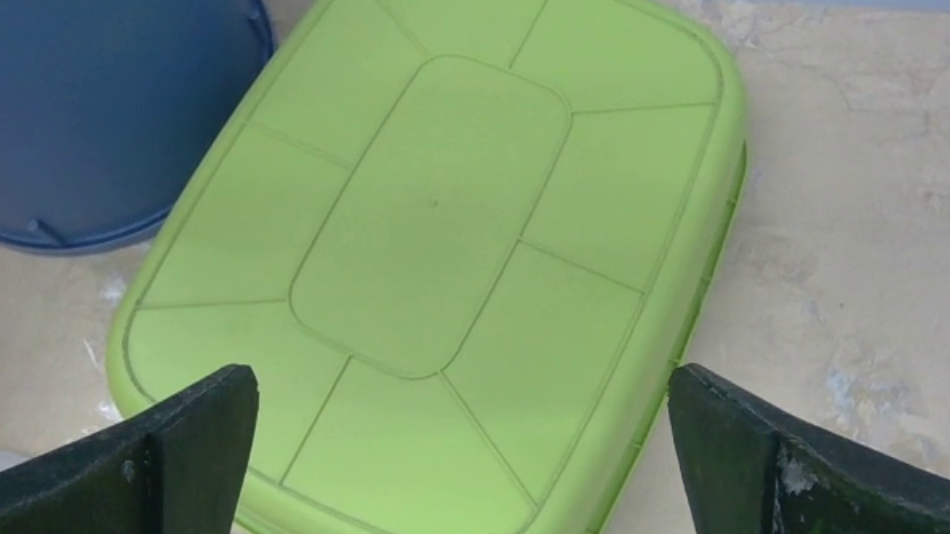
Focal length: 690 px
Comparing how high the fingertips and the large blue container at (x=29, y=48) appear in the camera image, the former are lower.
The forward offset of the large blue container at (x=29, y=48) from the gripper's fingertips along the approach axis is 18 centimeters.
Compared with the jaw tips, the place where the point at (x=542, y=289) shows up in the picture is higher.
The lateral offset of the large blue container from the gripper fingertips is 18 centimeters to the left.
